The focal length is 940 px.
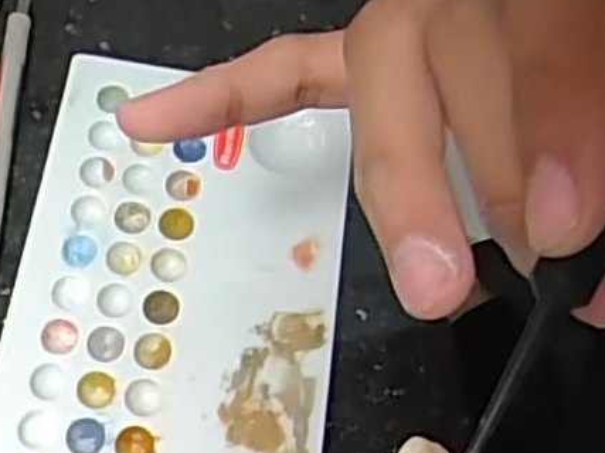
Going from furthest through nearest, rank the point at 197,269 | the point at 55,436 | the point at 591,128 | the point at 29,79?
the point at 29,79, the point at 197,269, the point at 55,436, the point at 591,128

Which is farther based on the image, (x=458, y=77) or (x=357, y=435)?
(x=357, y=435)

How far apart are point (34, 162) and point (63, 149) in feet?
0.047

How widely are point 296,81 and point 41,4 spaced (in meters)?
0.175

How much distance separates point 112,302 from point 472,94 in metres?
0.157

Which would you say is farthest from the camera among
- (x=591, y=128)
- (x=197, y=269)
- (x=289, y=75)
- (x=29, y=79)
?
(x=29, y=79)

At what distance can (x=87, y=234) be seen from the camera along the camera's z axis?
0.914 ft

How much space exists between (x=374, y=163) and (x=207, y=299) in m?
0.138

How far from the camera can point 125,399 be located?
25.7cm

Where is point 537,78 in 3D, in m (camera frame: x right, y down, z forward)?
(0.031, -0.020, 0.131)

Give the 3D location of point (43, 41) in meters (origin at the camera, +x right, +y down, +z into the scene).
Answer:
(-0.089, -0.063, 0.321)

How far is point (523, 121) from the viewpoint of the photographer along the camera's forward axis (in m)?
0.132

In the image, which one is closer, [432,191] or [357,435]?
[432,191]

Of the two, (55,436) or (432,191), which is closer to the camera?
(432,191)

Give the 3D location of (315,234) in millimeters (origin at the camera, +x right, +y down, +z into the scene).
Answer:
(4, 2, 287)

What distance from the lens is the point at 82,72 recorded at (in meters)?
0.303

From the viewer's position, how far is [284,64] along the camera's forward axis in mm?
184

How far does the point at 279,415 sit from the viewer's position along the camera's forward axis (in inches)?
10.22

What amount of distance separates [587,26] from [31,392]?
0.598 feet

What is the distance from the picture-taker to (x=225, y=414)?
0.258 meters

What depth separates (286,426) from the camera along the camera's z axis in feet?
0.846

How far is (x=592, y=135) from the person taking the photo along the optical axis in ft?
0.417

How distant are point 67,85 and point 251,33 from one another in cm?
7.2
